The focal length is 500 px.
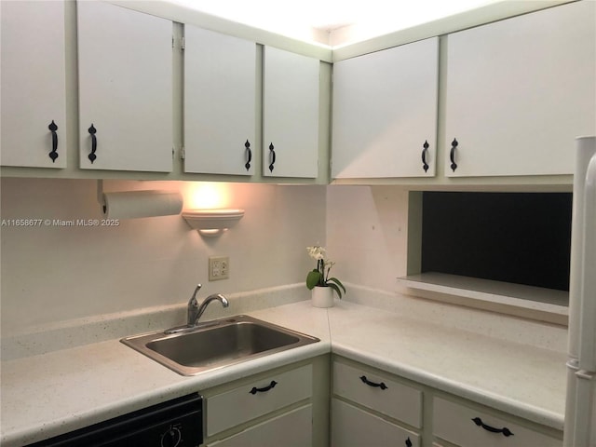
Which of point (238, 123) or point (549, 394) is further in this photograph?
point (238, 123)

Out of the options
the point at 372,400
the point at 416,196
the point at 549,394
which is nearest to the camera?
the point at 549,394

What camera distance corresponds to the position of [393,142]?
2.05 metres

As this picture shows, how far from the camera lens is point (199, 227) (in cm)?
217

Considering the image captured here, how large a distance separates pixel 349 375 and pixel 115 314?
0.95 metres

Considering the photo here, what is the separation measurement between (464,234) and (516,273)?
0.28 meters

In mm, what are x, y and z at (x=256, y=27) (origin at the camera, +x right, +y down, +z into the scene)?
(-167, -790, 2008)

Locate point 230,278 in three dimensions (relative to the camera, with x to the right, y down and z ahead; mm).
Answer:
(-321, 263, 2367)

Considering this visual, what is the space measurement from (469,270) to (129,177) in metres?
1.52

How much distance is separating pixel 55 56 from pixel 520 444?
5.94 feet

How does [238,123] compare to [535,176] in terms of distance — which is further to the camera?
[238,123]

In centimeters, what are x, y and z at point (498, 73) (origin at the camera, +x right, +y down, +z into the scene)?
(69, -52, 172)

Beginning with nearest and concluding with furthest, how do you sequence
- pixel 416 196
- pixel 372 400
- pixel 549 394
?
pixel 549 394 → pixel 372 400 → pixel 416 196

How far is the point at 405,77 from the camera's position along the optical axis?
6.57 feet

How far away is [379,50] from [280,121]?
0.51 metres

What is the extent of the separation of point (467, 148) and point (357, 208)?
34.0 inches

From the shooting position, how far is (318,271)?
8.36 feet

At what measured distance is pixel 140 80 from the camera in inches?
66.8

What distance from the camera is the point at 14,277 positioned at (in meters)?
1.72

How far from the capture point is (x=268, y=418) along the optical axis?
1.81m

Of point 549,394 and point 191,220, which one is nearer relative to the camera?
point 549,394

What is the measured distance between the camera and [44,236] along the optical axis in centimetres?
178

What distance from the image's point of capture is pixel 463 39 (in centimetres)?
182
